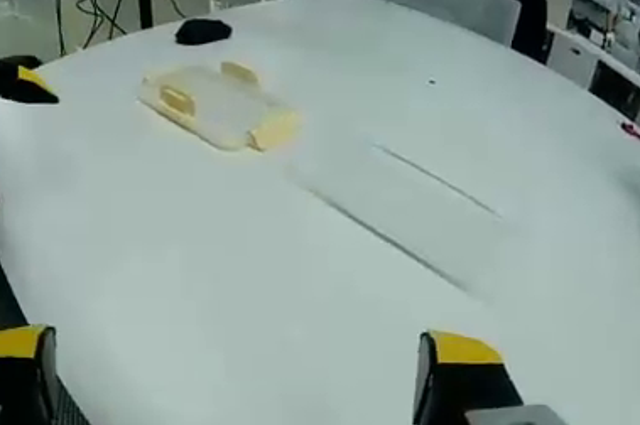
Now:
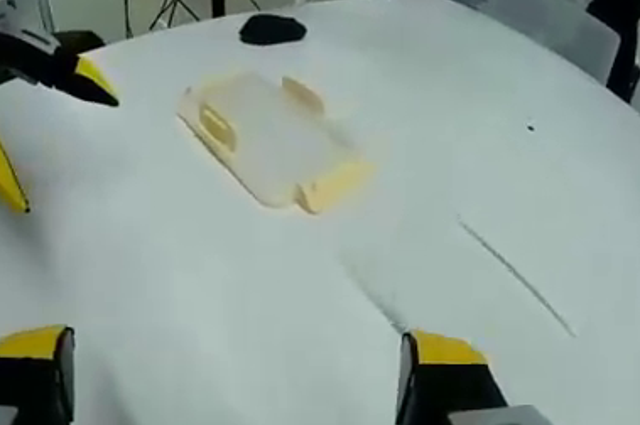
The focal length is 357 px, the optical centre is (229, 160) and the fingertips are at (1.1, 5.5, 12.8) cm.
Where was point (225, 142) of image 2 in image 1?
[184, 110]
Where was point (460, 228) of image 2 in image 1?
[385, 154]
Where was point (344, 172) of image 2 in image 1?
[284, 122]
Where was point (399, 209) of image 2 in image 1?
[331, 144]
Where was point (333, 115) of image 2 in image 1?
[267, 86]
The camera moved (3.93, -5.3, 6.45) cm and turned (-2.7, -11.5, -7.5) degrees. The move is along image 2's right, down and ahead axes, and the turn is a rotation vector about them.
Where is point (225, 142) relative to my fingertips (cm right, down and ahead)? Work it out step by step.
In image 1: (184, 110)
Lens distortion: small
Without the rotation = (184, 110) rotated by (2.7, 11.5, 7.5) degrees = (264, 92)
Parallax in y = 92 - 142 = -50 px
Pixels from centre = 92 - 160 = -68 px
Depth = (focal length * move down - pixels from centre * move ahead) / parallax = (357 * (-5.3) - (-68) * 6.45) / (-50) = (-1892.1 - (-438.6)) / (-50) = -1453.5 / (-50) = 29.1 cm
Right of the camera = (x - centre x) * depth / focal length = (225 - 229) * 29.1 / 357 = -0.3 cm
Down from the camera = (y - centre y) * depth / focal length = (142 - 160) * 29.1 / 357 = -1.5 cm
Offset = (right, down, depth) - fingertips = (-0.3, -1.5, 29.1) - (1.1, 5.5, 12.8) = (-1.4, -7.0, 16.3) cm
If I closed now, would that point be between the fingertips? no
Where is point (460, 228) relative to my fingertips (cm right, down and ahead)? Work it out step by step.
In image 1: (385, 154)
Lens distortion: too large to triangulate
Depth by eye ≈ 23.2 cm
Right of the camera ≈ 17.9 cm
Down from the camera ≈ 5.3 cm
Offset = (right, down, depth) - fingertips = (17.9, 5.3, 23.2) - (1.1, 5.5, 12.8) = (16.8, -0.2, 10.4) cm
If I closed now, would that point be between the fingertips? no
